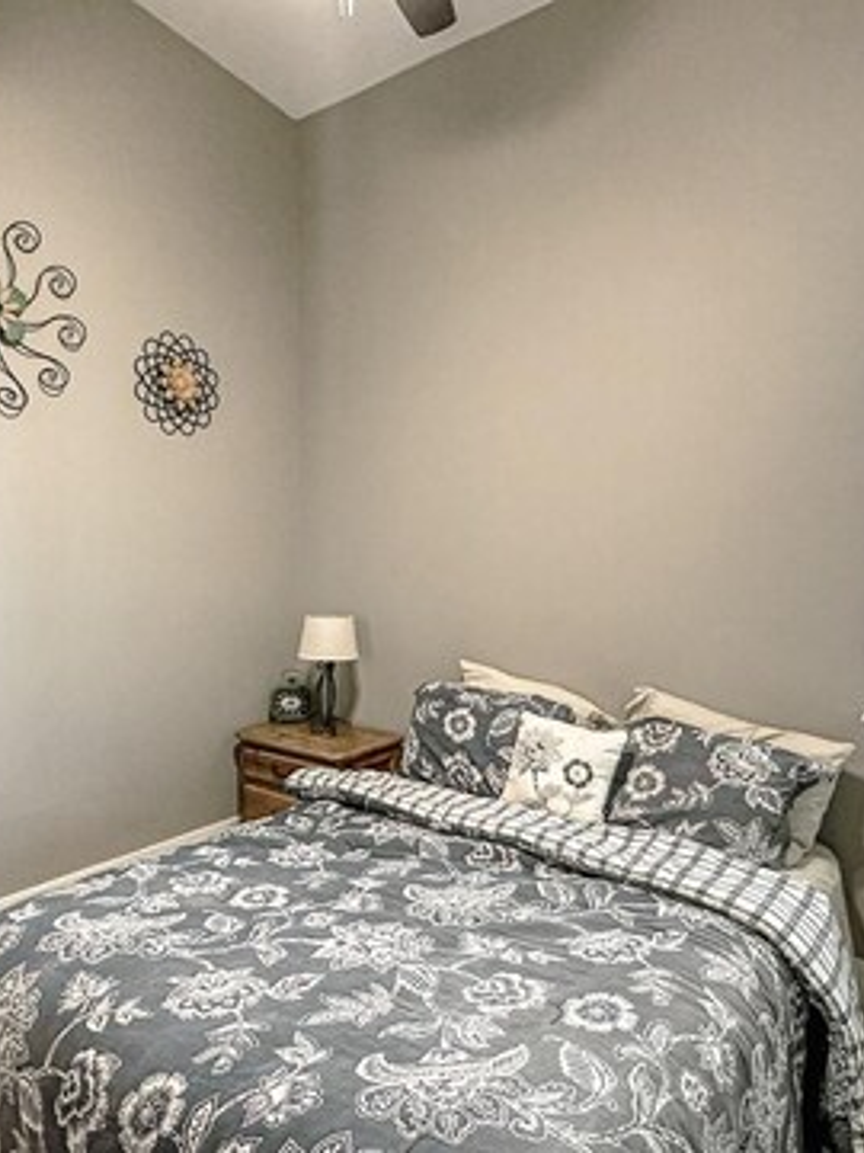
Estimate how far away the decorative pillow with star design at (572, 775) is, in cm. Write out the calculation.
Edges: (512, 750), (615, 776)
Actual size ≈ 30.3 cm
Size in the image = sqrt((615 - 512)^2 + (776 - 750)^2) = 106 px
Focal length ≈ 850 px
Depth = focal length * actual size / size in the image = 850 * 30.3 / 106 = 243.0 cm
